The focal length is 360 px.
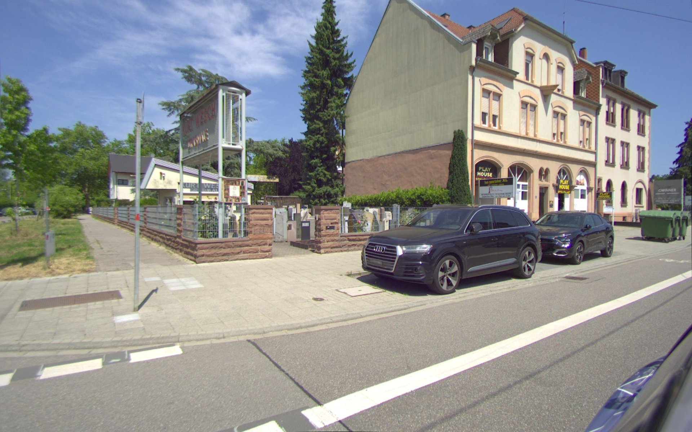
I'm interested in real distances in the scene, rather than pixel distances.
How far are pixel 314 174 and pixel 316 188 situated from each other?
116 cm

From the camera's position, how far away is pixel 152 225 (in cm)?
1376

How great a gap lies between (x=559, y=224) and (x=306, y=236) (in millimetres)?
8797

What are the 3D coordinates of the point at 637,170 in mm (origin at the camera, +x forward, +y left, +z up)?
(32991, -27331, 3641)

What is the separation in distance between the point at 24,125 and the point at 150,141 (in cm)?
5073

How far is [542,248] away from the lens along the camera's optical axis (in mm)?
8959

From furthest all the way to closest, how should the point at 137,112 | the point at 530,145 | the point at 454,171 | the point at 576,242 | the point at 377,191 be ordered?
1. the point at 377,191
2. the point at 530,145
3. the point at 454,171
4. the point at 576,242
5. the point at 137,112

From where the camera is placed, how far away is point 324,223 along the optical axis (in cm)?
1088

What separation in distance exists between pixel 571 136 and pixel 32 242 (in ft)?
103

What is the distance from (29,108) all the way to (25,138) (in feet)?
4.15

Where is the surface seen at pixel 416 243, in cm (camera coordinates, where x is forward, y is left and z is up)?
(666, -140, -57)

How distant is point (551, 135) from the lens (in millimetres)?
24511

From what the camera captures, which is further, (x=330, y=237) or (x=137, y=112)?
(x=330, y=237)

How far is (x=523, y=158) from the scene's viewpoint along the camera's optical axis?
2258cm

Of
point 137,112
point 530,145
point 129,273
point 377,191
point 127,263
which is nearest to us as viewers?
point 137,112

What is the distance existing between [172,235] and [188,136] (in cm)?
331

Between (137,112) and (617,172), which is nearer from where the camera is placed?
(137,112)

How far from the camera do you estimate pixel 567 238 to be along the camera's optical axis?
10634 millimetres

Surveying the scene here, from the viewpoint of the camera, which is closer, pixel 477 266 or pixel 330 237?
pixel 477 266

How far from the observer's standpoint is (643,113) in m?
33.9

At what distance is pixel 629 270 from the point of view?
955 centimetres

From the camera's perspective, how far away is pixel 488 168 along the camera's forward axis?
69.6 ft

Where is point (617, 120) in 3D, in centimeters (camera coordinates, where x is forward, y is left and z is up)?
(3060, -2360, 753)
